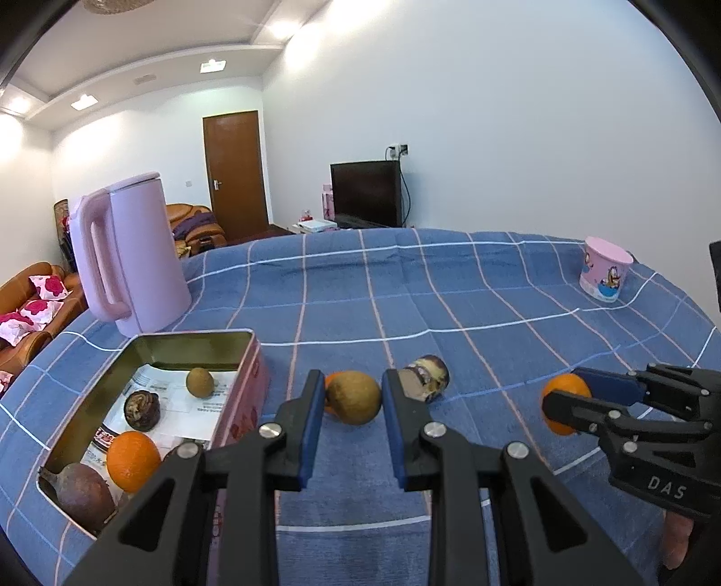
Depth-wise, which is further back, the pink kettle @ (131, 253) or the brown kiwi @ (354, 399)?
pink kettle
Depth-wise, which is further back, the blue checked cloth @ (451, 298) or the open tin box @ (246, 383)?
blue checked cloth
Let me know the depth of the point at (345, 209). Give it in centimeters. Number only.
204.6
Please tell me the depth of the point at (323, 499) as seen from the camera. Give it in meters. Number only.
0.136
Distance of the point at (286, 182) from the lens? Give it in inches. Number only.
129.5
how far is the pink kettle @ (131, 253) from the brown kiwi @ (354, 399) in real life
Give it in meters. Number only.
0.339
